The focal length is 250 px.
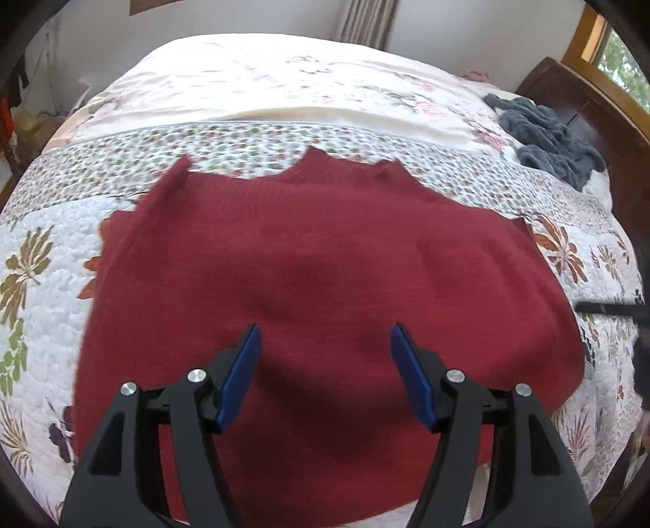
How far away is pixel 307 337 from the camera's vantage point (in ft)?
0.48

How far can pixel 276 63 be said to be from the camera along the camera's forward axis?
0.50 meters

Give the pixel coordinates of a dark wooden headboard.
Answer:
(589, 106)

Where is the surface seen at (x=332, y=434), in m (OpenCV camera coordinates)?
(0.003, 0.093, 0.115)

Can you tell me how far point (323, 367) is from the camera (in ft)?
0.45

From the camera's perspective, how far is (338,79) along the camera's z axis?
0.50 m

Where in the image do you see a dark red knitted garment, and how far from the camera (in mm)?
(325, 284), 173 mm

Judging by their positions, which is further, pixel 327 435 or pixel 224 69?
pixel 224 69

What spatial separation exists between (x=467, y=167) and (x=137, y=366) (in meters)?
0.51

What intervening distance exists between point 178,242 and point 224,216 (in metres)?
0.05

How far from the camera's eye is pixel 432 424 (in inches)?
2.38

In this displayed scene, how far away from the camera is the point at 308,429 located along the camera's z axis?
11.6 centimetres

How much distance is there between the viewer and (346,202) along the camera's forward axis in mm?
240

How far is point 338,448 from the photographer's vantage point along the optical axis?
111 millimetres

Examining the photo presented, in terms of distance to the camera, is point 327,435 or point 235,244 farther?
point 235,244

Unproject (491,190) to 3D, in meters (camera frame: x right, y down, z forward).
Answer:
(0.289, -0.132, 0.351)

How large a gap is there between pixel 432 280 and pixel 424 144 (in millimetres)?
308

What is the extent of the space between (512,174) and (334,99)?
1.290 feet

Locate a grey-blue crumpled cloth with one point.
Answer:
(549, 138)

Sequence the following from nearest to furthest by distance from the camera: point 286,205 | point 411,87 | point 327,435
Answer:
point 327,435 → point 286,205 → point 411,87
